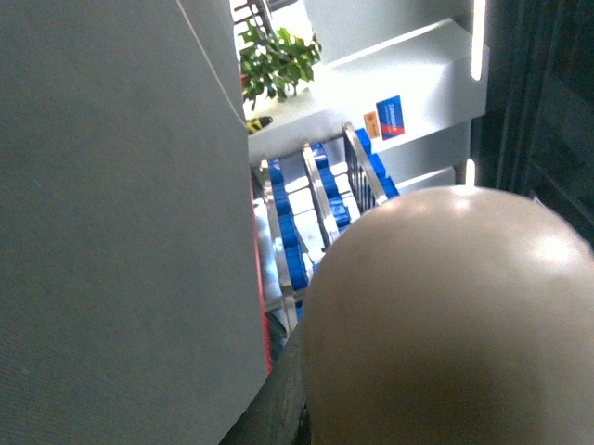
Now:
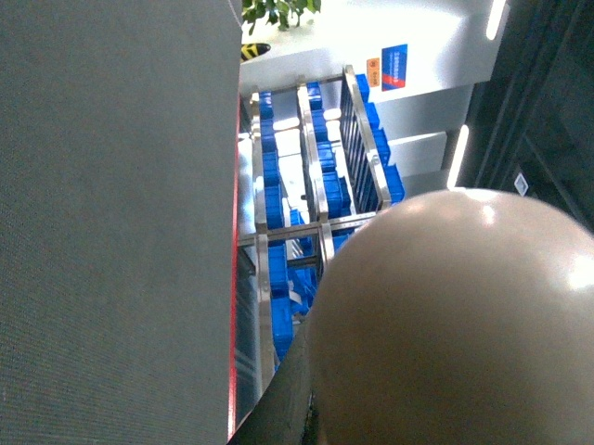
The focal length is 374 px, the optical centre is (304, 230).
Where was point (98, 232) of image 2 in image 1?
[160, 364]
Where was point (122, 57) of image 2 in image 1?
[160, 205]
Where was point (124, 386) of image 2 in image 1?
out of view
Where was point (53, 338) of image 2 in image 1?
out of view
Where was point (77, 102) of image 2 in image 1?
[134, 261]
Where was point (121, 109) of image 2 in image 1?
[163, 251]
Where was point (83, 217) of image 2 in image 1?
[148, 356]
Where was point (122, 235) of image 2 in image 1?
[176, 359]
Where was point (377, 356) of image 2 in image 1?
on the gripper
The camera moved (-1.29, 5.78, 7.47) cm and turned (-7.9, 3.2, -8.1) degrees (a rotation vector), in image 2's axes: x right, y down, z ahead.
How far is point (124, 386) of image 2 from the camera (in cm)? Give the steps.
Same point in image 1: out of view, so can't triangulate
Estimated depth ≈ 29.3 cm
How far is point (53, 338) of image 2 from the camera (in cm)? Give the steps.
Same point in image 1: out of view, so can't triangulate
Estimated depth ≈ 23.3 cm
